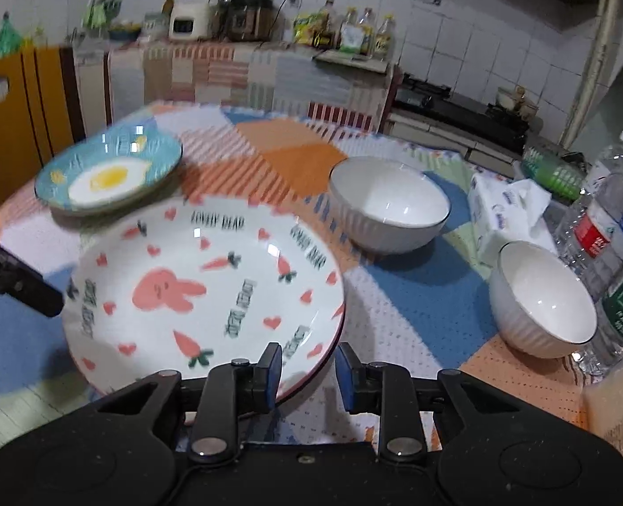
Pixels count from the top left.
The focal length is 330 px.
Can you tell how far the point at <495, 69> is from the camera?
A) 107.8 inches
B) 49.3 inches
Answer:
B) 49.3 inches
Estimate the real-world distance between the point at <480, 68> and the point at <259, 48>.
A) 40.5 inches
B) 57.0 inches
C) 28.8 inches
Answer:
A) 40.5 inches
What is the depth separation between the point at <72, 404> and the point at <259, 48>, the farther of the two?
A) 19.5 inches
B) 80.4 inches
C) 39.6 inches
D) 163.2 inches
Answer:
C) 39.6 inches
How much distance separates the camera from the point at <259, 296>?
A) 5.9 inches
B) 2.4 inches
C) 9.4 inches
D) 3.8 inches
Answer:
C) 9.4 inches
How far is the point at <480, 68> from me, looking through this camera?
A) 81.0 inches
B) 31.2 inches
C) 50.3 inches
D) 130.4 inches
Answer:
C) 50.3 inches
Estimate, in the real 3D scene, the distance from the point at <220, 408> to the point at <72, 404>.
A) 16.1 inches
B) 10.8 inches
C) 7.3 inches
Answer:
C) 7.3 inches
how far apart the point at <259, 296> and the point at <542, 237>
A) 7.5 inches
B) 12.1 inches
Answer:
B) 12.1 inches
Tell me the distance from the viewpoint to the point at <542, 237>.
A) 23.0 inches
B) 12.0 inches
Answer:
B) 12.0 inches
